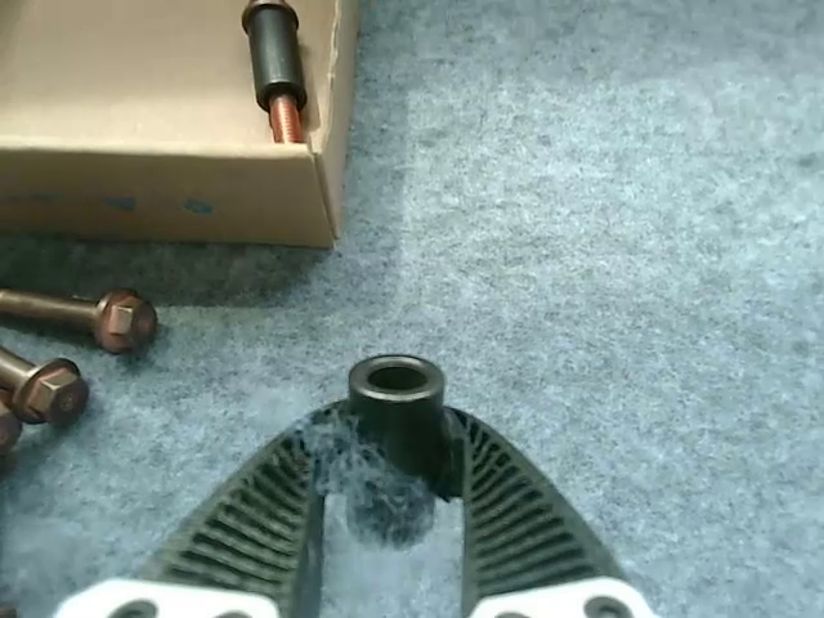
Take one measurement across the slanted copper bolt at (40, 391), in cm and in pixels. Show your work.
Real size ~ 1.7 cm
Opposite edges: (35, 423), (46, 363)
Size in pixels = sqrt((46 - 35)**2 + (423 - 363)**2) = 61 px
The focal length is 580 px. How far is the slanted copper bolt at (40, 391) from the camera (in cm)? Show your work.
Depth = focal length * real size / size in pixels = 580 * 1.7 / 61 = 16.2 cm
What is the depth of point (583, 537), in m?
0.09
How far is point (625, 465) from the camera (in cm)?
17.7
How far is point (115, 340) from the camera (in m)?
0.17
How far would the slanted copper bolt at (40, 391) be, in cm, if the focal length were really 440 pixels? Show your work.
Depth = focal length * real size / size in pixels = 440 * 1.7 / 61 = 12.3 cm
